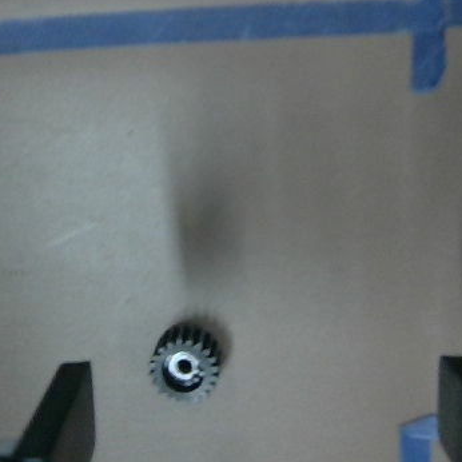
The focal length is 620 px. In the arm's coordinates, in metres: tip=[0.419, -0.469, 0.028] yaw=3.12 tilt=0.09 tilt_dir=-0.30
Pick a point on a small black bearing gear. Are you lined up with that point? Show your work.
Small black bearing gear: at (184, 361)
Going straight down, the gripper lands at: (263, 327)
Gap right in the image: about -0.025 m
Gap up in the image: about -0.010 m
Image right, in the arm's axes = (cos(yaw), sin(yaw)) = (cos(3.12), sin(3.12)) = (-1.000, 0.022)
Image up, in the arm's axes = (-sin(yaw), cos(yaw)) = (-0.022, -1.000)
Move = gap right * image right + gap up * image up = -0.025 * (-1.000, 0.022) + (-0.010) * (-0.022, -1.000) = (0.025, 0.009) m
Target = tip + move = (0.419, -0.469) + (0.025, 0.009) = (0.444, -0.460) m
Distance to move = sqrt(0.025^2 + 0.009^2) = 0.027 m
Lined up (within 0.02 m)? 0.027 >= 0.02, so no
